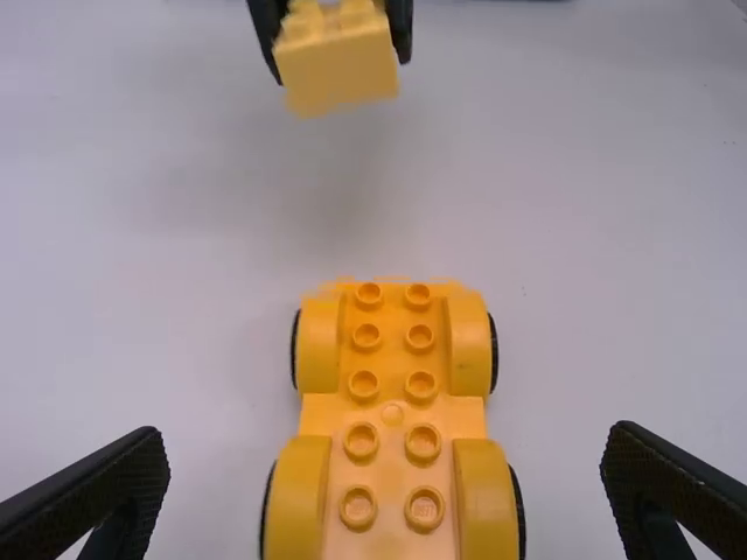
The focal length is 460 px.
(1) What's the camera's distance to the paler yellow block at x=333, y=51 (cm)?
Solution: 12.0
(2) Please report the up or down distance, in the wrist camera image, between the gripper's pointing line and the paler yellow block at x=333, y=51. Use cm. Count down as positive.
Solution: -7.5
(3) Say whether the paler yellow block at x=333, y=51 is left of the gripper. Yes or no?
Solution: yes
